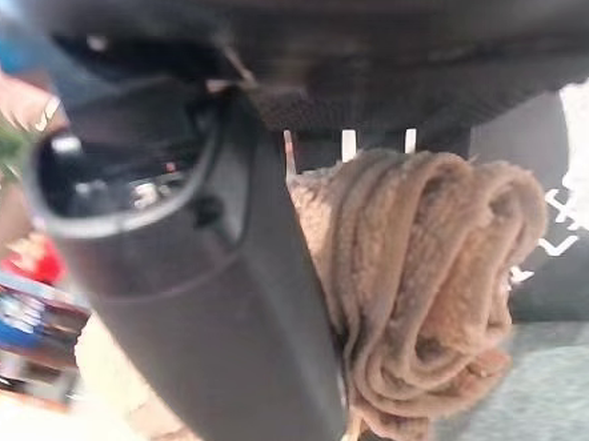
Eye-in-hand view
[INFO] point (57, 169) distance from lens: 0.068 m
[INFO] distance between point (351, 187) and point (367, 80): 0.028 m
[INFO] point (212, 355) distance from viewpoint: 0.076 m
[INFO] lens-to-point (392, 152) distance: 0.086 m
[INFO] point (341, 403) distance from point (212, 355): 0.032 m
[INFO] depth at point (367, 80): 0.062 m
